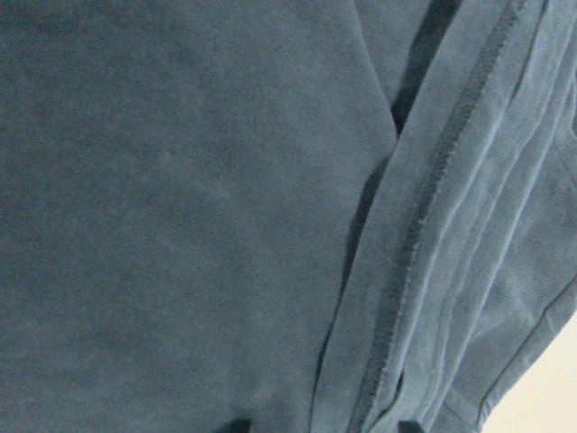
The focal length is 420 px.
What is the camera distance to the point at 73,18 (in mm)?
128

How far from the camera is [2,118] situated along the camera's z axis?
124mm

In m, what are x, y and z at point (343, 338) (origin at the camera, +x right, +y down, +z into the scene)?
(0.021, 0.050, 0.167)

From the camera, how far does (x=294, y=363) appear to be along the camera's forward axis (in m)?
0.16

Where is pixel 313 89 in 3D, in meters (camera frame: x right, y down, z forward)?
(0.009, -0.047, 0.156)

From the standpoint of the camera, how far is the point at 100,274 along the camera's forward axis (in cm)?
13.7

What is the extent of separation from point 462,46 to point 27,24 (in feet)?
0.53

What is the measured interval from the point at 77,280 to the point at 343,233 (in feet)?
0.32

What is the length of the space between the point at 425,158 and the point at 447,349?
8.7 centimetres

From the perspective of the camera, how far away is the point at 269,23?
148 mm

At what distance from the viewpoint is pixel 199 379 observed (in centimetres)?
15.2

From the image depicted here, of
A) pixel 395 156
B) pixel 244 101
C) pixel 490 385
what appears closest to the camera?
pixel 244 101

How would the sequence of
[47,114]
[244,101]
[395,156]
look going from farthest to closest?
[395,156], [244,101], [47,114]

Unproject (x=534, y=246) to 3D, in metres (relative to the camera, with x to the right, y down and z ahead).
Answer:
(0.120, 0.015, 0.204)

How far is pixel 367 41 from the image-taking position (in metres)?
0.16

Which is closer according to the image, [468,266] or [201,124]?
[201,124]

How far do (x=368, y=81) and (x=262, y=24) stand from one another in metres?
0.05

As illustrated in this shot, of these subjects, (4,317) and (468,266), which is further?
(468,266)

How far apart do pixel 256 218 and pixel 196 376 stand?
6.1cm

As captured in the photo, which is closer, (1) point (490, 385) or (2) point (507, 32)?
(2) point (507, 32)

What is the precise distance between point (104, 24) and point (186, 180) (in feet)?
0.18

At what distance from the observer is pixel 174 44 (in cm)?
13.8

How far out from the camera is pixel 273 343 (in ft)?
0.52
